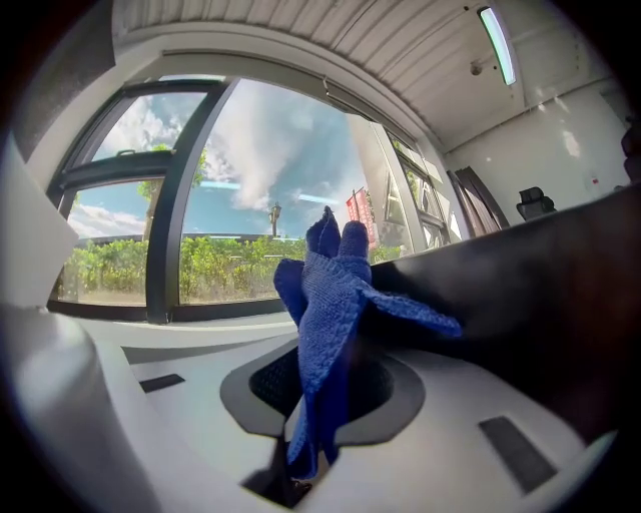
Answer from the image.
(1) Straight-line distance, pixel (211, 291) to pixel (203, 240)? In cm, please. Number only.
Solution: 22.3
(2) Determine the additional camera distance of pixel (378, 174) over pixel (229, 135). In cm, please. Number only.
Solution: 73.0
(3) Camera-to-pixel (196, 215) range? In cm, please. Number only.
Solution: 55.2
(4) Pixel (245, 273) — depth? In cm, please. Number only.
Solution: 65.1
(5) Depth estimate for pixel (196, 166), please. In cm, please. Number only.
Solution: 53.5
(6) Measure the straight-line distance from pixel (196, 166) to pixel (229, 135). In cm, please. Number only.
Solution: 30.1
